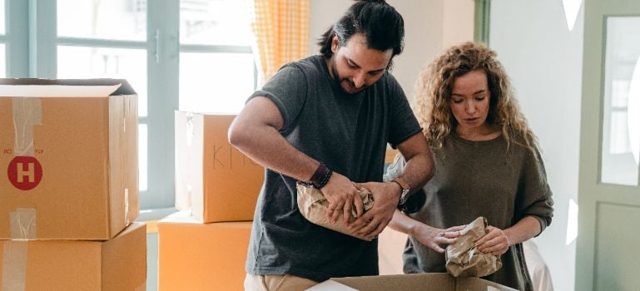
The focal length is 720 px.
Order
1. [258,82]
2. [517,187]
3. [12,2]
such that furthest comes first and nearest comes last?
[258,82], [12,2], [517,187]

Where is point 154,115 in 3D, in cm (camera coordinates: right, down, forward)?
(-83, -15, 359)

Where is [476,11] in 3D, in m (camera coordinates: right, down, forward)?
(0.93, -0.80, 4.27)

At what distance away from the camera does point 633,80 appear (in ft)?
10.7

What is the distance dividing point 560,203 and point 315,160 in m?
2.57

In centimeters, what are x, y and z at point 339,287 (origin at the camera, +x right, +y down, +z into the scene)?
(4, 29, 145)

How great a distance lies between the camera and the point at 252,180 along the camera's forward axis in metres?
2.35

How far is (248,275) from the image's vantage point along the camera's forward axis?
1.64 m

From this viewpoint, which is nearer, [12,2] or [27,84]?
[27,84]

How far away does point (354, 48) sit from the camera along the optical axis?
154 cm

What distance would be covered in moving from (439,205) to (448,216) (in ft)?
0.12

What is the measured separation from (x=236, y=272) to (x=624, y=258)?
190 cm

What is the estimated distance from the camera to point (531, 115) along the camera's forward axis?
3.93m

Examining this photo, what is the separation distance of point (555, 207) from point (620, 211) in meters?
0.47

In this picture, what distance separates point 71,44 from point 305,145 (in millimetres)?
2163

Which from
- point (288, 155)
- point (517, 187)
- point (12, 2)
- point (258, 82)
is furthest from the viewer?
point (258, 82)

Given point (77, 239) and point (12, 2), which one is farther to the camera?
point (12, 2)

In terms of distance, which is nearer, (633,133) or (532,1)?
(633,133)

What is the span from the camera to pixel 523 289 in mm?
1764

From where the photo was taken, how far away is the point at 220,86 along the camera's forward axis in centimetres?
388

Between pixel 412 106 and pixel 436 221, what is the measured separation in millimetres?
359

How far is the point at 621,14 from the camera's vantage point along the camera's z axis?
10.7 ft

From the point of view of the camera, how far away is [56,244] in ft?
5.46
